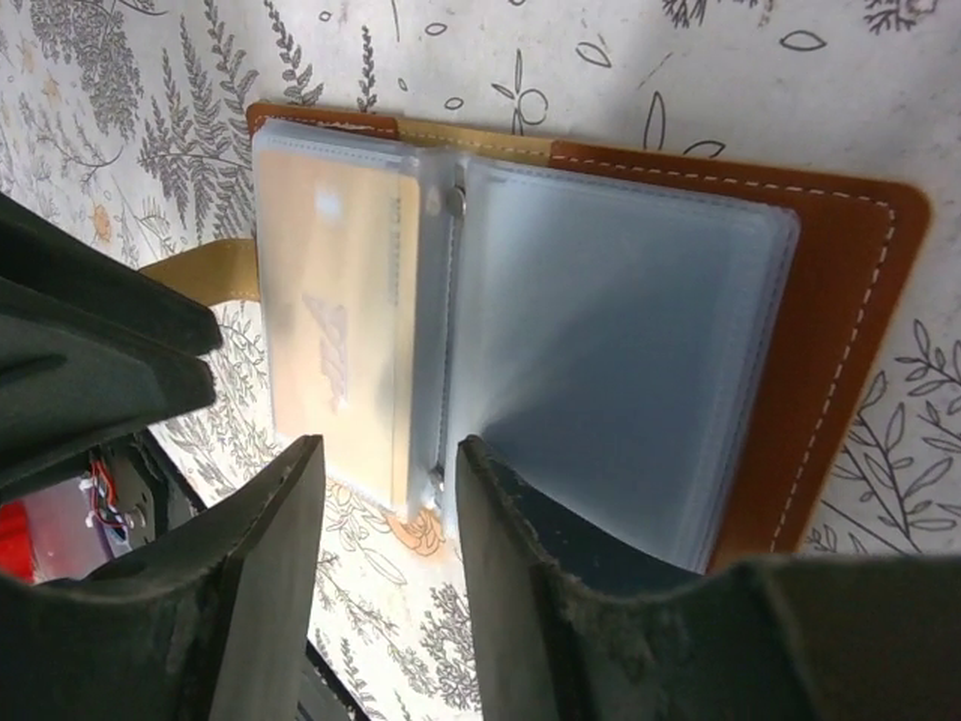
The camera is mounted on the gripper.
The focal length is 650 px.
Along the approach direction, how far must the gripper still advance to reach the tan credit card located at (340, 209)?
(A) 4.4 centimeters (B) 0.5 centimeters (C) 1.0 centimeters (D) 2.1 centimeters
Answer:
A
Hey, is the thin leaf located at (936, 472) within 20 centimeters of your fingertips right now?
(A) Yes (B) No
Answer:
A
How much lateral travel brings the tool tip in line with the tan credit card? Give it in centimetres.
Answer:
1.1 centimeters left.
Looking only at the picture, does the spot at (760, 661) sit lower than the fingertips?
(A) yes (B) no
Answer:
A
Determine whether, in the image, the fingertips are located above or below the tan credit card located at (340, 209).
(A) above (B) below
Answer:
B
